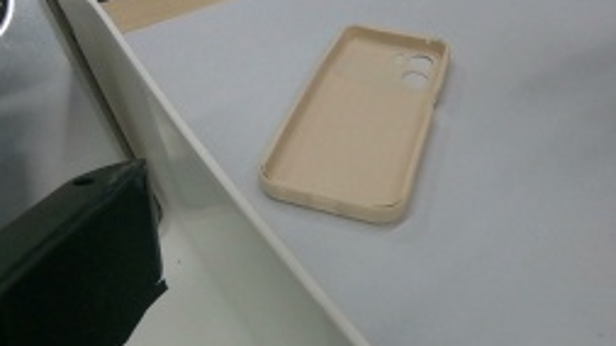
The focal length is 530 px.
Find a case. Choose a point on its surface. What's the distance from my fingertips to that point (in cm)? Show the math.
Where the fingertips would meet: at (416, 174), depth ≈ 11.4 cm
Case: at (359, 123), depth ≈ 32.6 cm
Ahead = object depth - fingertip depth = 32.6 - 11.4 = 21.2 cm
Right of the fingertips ≈ -1.7 cm
Down from the fingertips ≈ -1.7 cm
Total distance = √(ahead² + right² + down²) = √(21.2² + (-1.7)² + (-1.7)²) = 21.3 cm
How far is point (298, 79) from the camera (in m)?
0.358
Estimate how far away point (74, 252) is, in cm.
6.8
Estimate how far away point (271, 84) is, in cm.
35.2
